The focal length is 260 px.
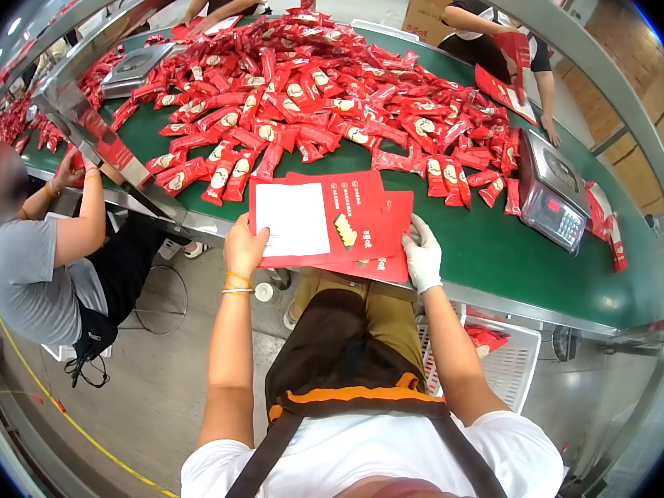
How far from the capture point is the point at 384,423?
24.0 centimetres

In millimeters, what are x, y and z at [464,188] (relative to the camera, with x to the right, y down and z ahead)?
(329, -149, 561)

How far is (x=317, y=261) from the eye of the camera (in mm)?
506

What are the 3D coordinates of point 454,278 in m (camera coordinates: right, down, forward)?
(0.312, 0.074, 0.595)

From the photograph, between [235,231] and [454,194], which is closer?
[235,231]

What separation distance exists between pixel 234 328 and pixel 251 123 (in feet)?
1.600

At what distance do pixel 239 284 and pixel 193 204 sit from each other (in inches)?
10.69

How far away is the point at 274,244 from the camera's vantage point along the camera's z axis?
1.626 ft

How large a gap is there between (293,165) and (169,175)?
317 mm

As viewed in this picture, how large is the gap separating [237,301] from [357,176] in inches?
14.73

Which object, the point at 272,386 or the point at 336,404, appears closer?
the point at 336,404

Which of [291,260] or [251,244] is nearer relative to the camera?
[251,244]

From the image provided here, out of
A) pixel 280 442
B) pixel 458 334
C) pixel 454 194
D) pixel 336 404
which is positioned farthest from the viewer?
pixel 454 194

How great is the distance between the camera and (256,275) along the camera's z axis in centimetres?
109.8

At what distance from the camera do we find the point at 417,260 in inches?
18.54

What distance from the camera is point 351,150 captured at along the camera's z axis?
0.647 m

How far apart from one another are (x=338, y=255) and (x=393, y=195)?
187 mm

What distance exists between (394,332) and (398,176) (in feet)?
1.255

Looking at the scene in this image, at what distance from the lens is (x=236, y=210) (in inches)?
20.60

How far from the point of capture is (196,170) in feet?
1.644

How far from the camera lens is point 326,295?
0.647m

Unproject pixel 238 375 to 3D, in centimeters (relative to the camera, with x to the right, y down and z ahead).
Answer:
(-15.1, 20.7, 36.0)

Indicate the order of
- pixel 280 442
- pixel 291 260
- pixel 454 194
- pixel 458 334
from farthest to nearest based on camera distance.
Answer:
pixel 454 194, pixel 291 260, pixel 458 334, pixel 280 442
